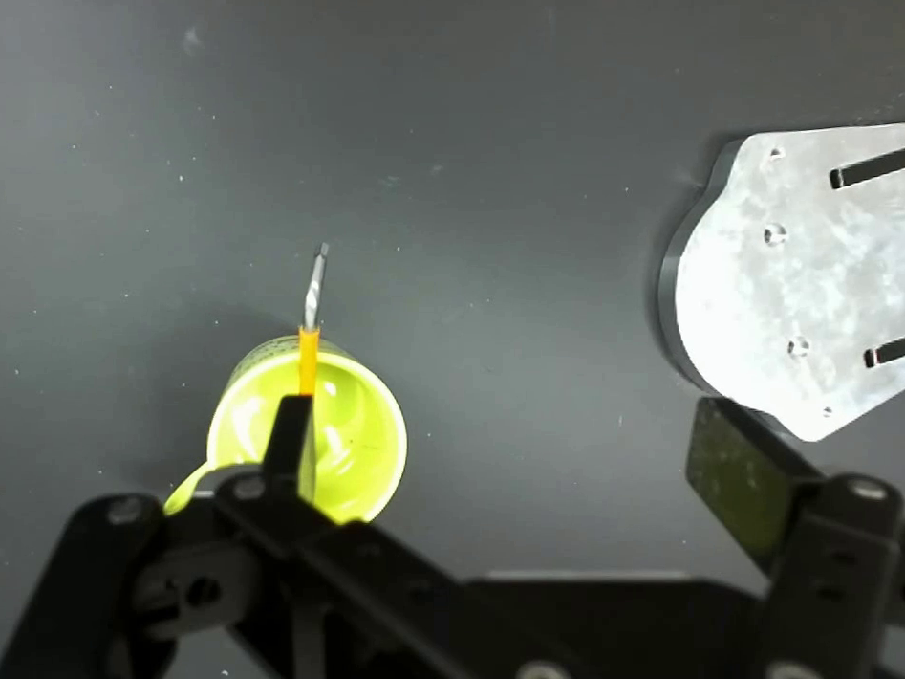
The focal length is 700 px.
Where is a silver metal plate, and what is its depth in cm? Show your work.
Pixel: (812, 269)
Edges: (821, 130), (821, 437)
Apparent size = 437 − 130 = 307 px
Real size ≈ 18.6 cm
Depth = focal length × real size ÷ apparent size = 700 × 18.6 ÷ 307 = 42.4 cm
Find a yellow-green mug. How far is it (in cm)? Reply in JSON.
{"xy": [357, 414], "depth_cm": 39.3}
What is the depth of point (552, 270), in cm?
41.8
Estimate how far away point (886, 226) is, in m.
0.427
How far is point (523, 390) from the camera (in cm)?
42.2
